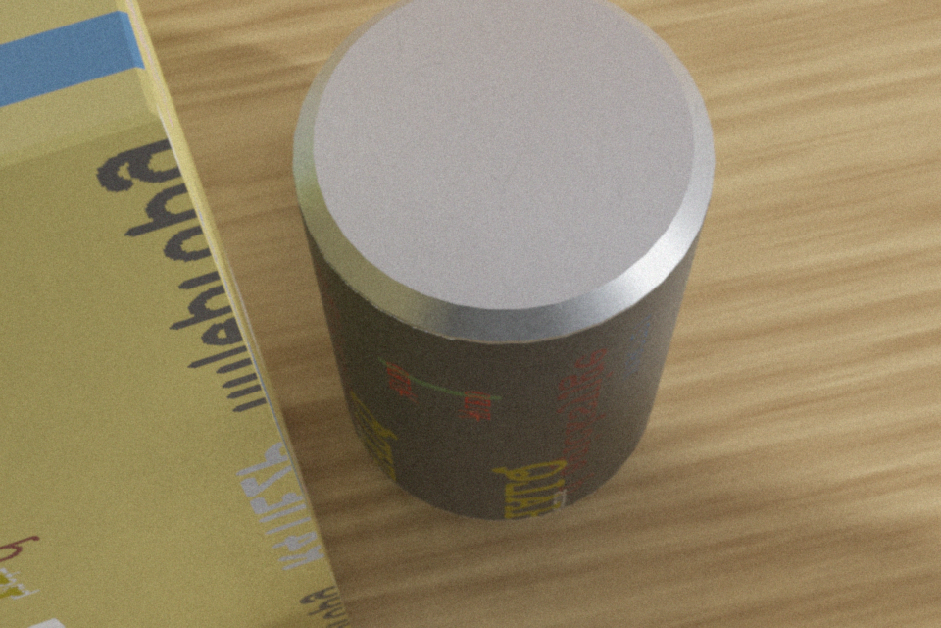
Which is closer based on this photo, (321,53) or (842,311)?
(842,311)

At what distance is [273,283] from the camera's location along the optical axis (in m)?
0.369

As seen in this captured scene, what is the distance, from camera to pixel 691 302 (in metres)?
0.366

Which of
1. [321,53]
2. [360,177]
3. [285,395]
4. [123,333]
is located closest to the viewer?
[123,333]

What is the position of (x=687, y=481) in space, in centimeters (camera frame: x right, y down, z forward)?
(5.0, 3.9, 34.7)

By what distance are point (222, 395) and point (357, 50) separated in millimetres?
90

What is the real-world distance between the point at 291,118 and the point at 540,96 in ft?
0.464

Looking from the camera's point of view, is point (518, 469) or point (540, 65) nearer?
point (540, 65)

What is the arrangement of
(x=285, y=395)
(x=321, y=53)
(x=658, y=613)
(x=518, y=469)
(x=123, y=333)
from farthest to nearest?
(x=321, y=53)
(x=285, y=395)
(x=658, y=613)
(x=518, y=469)
(x=123, y=333)

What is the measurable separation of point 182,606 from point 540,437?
0.075 meters

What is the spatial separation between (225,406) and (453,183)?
0.230 ft

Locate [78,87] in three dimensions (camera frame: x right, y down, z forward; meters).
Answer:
(-0.037, -0.021, 0.139)

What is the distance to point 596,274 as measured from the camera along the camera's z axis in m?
0.247

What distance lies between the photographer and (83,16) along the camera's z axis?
0.468 ft

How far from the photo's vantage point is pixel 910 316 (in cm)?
36.3

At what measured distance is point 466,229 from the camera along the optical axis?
9.86 inches

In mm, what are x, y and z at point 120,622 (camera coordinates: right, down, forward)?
(-63, 56, 268)

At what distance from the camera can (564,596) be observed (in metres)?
0.336

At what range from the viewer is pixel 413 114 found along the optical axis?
0.853ft

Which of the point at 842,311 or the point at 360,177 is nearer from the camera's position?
the point at 360,177

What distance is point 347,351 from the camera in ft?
0.946

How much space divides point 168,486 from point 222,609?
0.071 metres

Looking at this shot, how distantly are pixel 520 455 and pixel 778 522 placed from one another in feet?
0.255
